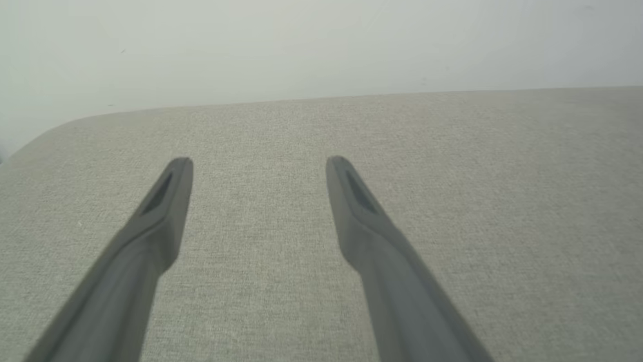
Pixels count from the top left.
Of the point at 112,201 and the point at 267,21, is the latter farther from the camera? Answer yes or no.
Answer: yes
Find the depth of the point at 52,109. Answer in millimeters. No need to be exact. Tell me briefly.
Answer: The point at 52,109 sits about 657 millimetres away.
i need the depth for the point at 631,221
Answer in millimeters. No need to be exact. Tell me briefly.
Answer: Depth: 274 millimetres.
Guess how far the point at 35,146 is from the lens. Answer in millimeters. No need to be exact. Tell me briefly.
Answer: The camera is 402 millimetres from the point at 35,146.
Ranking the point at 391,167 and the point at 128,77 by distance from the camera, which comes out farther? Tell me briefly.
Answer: the point at 128,77
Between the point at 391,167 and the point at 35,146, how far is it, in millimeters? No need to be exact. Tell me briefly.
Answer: It's about 460 millimetres.
